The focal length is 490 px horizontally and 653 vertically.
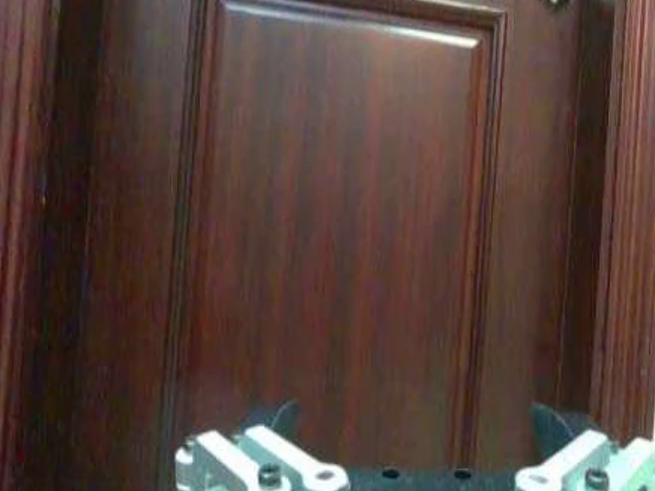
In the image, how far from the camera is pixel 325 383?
68.7 centimetres

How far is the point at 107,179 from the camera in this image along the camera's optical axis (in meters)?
0.697

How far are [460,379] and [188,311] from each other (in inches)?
15.15

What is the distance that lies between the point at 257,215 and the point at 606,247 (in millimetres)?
462

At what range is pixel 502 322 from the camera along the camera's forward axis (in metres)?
0.676

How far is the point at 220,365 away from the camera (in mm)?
693

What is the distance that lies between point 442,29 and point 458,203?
0.626ft

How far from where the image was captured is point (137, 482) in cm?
69.3

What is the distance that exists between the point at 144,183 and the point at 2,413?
0.256m

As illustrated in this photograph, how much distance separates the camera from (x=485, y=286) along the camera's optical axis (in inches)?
26.71

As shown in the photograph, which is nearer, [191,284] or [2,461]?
[2,461]

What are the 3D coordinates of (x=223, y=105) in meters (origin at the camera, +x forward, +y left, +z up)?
(0.698, 0.140, 0.145)

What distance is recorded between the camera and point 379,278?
68.7cm

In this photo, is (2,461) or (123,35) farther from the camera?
(123,35)

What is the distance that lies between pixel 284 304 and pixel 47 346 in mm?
284

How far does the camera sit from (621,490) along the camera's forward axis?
11.8 cm

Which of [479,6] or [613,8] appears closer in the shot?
[613,8]

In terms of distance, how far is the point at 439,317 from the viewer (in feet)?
2.236

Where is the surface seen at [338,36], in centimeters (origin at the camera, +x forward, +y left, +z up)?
(69.6, -1.9, 22.2)

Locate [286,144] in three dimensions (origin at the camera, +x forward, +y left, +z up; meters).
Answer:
(0.695, 0.054, 0.105)

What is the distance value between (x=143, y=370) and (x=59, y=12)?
1.134ft
